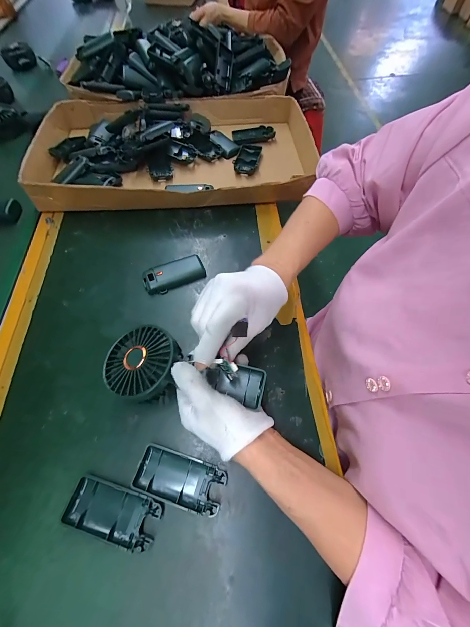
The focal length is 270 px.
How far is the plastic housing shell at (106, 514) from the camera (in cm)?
26.9
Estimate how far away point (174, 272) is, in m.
0.41
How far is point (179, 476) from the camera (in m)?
0.28
